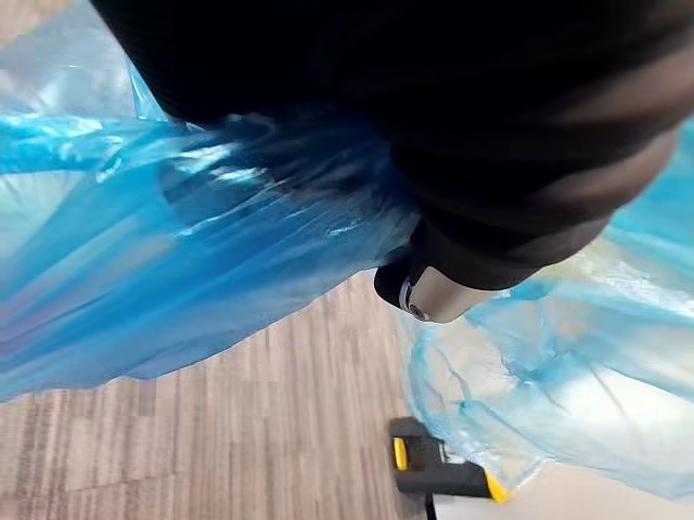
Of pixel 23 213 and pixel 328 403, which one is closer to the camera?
pixel 23 213

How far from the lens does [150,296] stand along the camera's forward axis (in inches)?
3.99

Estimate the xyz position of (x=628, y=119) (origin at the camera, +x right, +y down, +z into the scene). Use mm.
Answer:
(38, -21, 45)

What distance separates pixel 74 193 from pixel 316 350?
3.453ft

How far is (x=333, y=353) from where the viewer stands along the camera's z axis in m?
1.18

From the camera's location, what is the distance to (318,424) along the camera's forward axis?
1016mm

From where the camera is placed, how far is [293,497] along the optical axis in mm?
868

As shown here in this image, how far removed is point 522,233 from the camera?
0.07 m

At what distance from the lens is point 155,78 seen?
79 mm

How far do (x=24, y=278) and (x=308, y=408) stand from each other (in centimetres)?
99.9

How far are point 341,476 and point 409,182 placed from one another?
3.879 feet

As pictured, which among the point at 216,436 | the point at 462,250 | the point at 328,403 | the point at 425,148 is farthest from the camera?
the point at 328,403

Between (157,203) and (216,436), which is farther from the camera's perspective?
(216,436)

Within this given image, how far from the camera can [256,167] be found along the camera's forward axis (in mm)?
90

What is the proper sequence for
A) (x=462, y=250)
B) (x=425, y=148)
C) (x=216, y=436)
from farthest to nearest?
(x=216, y=436) → (x=462, y=250) → (x=425, y=148)

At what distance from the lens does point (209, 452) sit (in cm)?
71.7

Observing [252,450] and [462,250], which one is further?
[252,450]

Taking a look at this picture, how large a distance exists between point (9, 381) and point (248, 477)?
0.82m

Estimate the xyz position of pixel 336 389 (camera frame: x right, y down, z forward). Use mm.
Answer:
(-66, 416, 1143)

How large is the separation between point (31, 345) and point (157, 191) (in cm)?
6.4

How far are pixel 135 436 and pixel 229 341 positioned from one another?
65.9cm

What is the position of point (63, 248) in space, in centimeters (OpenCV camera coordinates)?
(-8.3, -0.6, 9.4)

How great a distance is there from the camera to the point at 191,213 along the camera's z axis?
93mm
